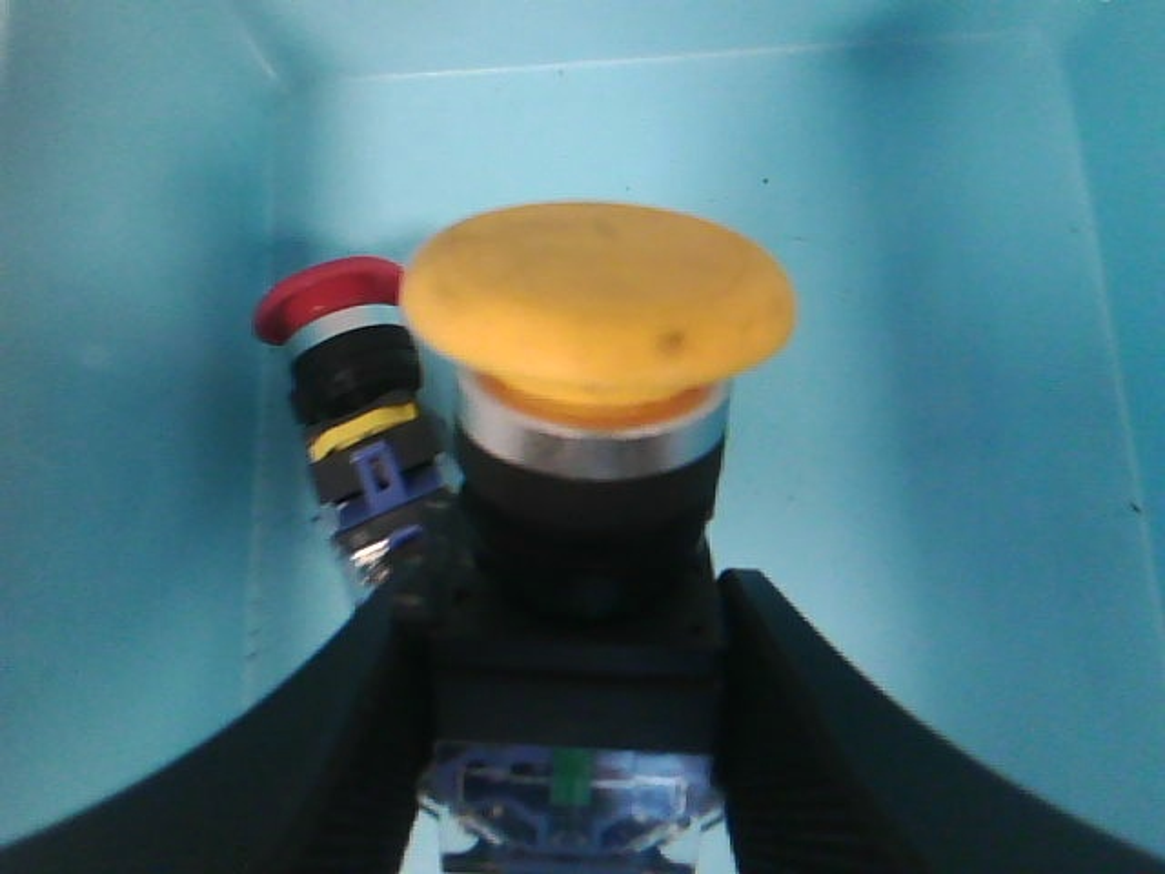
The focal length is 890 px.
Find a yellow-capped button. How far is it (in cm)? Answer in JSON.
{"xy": [596, 308], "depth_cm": 8.5}
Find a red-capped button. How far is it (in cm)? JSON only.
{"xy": [357, 281], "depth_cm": 21.1}
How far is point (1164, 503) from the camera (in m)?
0.214
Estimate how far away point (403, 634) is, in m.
0.095
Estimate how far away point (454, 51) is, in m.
0.253
